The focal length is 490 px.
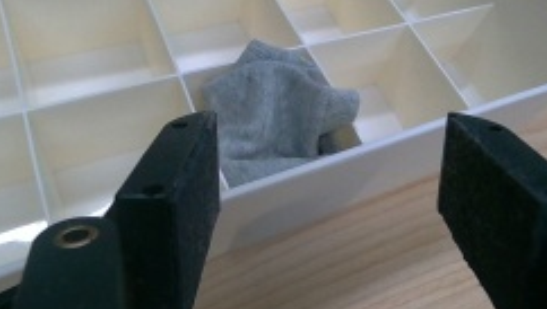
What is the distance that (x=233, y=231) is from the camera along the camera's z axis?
0.181m

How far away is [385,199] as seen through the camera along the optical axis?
0.240 metres

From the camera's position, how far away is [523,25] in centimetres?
24.0

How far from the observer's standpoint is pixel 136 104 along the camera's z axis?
0.642 feet

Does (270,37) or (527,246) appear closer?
(527,246)

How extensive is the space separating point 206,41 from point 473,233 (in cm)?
20.5

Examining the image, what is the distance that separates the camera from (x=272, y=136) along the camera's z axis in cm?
19.3

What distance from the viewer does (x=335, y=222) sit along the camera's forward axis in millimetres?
231

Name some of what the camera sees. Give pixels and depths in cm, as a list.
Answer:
- white divided tray (527, 39): 23.9 cm
- grey cloth (281, 111): 19.5 cm

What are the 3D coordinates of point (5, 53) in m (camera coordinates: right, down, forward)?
(-0.123, -0.047, 0.225)

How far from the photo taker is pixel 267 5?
236mm

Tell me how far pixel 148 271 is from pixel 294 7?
0.238 m

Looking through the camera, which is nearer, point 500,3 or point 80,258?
point 80,258

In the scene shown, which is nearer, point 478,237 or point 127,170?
point 478,237

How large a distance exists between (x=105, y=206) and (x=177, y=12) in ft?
0.346

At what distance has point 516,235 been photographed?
76 millimetres

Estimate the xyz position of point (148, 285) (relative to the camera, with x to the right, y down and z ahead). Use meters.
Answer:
(-0.019, 0.020, 0.077)

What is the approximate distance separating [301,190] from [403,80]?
0.113 meters
